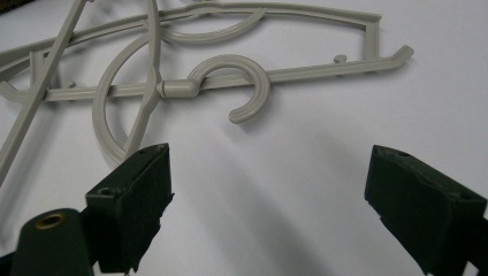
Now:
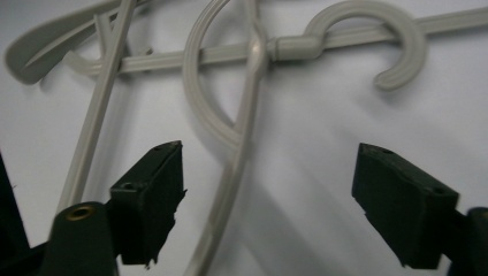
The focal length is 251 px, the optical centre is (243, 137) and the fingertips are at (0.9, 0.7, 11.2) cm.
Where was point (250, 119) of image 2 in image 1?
[136, 143]
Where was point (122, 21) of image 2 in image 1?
[52, 58]
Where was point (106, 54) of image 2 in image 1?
[34, 86]
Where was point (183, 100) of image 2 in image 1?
[92, 125]
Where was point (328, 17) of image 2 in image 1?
[205, 67]
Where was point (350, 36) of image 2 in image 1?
[225, 80]
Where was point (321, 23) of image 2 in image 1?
[200, 71]
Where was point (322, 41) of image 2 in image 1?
[200, 84]
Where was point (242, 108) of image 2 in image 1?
[132, 135]
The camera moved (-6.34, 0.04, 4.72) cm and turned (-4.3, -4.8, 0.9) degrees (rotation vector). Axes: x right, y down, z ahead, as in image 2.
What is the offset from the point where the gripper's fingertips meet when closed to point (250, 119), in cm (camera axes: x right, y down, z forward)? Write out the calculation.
Same point in image 1: (136, 143)
Lens distortion: small
Without the rotation = (136, 143) rotated by (4.3, 4.8, -0.9) degrees = (160, 126)
Parallax in x = 160 − 250 = -90 px
Pixels from centre = 160 − 243 = -83 px
Depth = (focal length × move right − pixels from centre × move ahead) / parallax = (251 × (-6.34) − (-83) × 4.72) / (-90) = (-1591.34 − (-391.76)) / (-90) = -1199.58 / (-90) = 13.3 cm
Right of the camera = (x − centre x) × depth / focal length = (250 − 243) × 13.3 / 251 = 0.4 cm
Down from the camera = (y − centre y) × depth / focal length = (119 − 137) × 13.3 / 251 = -1.0 cm
Offset = (right, down, depth) − fingertips = (0.4, -1.0, 13.3) − (0.9, 0.7, 11.2) = (-0.5, -1.7, 2.1) cm
Between the fingers? no
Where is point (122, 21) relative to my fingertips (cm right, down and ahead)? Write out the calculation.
Same point in image 1: (52, 58)
Lens distortion: small
Without the rotation = (52, 58) rotated by (4.3, 4.8, -0.9) degrees = (78, 45)
Parallax in x = 78 − 122 = -44 px
Pixels from centre = 78 − 243 = -165 px
Depth = (focal length × move right − pixels from centre × move ahead) / parallax = (251 × (-6.34) − (-165) × 4.72) / (-44) = (-1591.34 − (-778.8)) / (-44) = -812.54 / (-44) = 18.5 cm
Right of the camera ≈ -9.0 cm
Down from the camera ≈ -8.6 cm
Offset = (right, down, depth) − fingertips = (-9.0, -8.6, 18.5) − (0.9, 0.7, 11.2) = (-9.9, -9.3, 7.3) cm
Between the fingers? no
